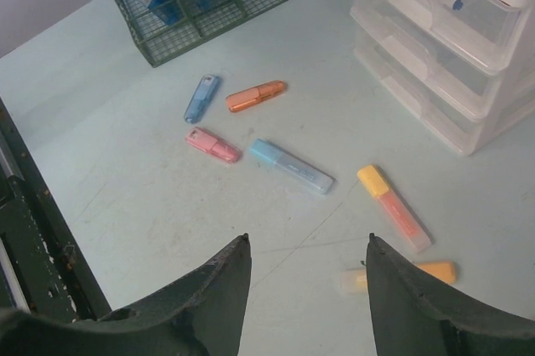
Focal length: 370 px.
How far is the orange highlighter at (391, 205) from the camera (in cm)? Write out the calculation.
True span ~ 11.4 cm
Edges: (363, 168), (425, 248)
Span in pixels = sqrt((425 - 363)**2 + (248 - 168)**2) = 101 px
Depth = focal length * true span / span in pixels = 370 * 11.4 / 101 = 41.8 cm
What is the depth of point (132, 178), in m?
0.500
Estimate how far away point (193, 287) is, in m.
0.092
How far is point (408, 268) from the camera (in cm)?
10.8
